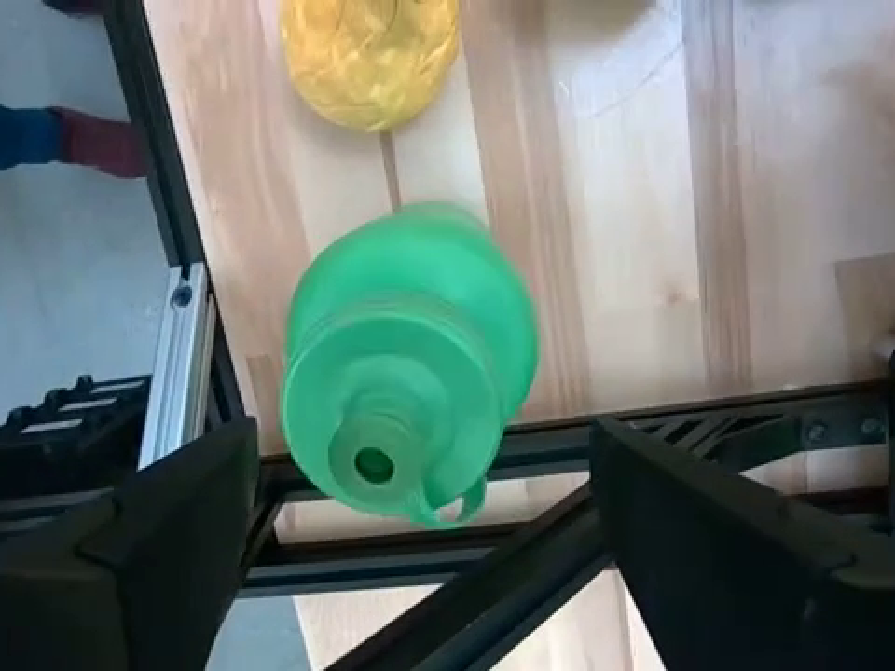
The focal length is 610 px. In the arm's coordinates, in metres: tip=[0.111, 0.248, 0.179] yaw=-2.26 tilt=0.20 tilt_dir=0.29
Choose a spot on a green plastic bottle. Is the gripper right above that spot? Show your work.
Green plastic bottle: pixel (411, 364)
Going straight down, the gripper lands at: (426, 443)
Offset right in the picture ≈ -0.005 m
Offset up in the picture ≈ 0.010 m
Picture right, in the arm's axes = (cos(yaw), sin(yaw)) = (cos(-2.26), sin(-2.26)) = (-0.636, -0.772)
Picture up, in the arm's axes = (-sin(yaw), cos(yaw)) = (0.772, -0.636)
Move = offset right · picture right + offset up · picture up = -0.005 · (-0.636, -0.772) + 0.010 · (0.772, -0.636) = (0.011, -0.003) m
Goal = tip + move = (0.111, 0.248) + (0.011, -0.003) = (0.122, 0.245) m
Distance to move = √(0.011² + (-0.003)²) = 0.011 m
Lined up (within 0.02 m)? 0.011 < 0.02, so yes
